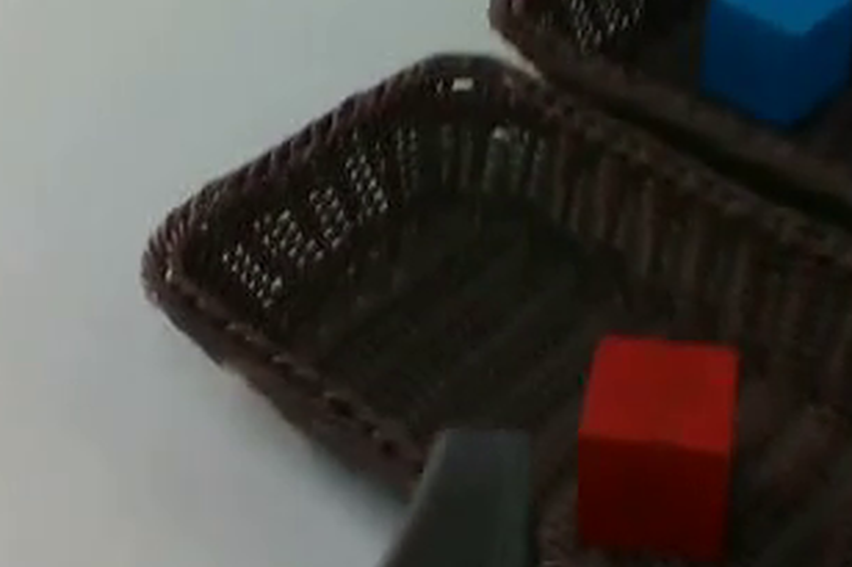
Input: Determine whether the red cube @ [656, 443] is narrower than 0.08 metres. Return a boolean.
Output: true
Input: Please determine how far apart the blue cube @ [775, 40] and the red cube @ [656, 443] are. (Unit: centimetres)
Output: 24 centimetres
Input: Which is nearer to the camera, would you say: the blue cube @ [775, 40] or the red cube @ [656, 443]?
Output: the red cube
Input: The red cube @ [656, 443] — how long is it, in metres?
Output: 0.07 metres
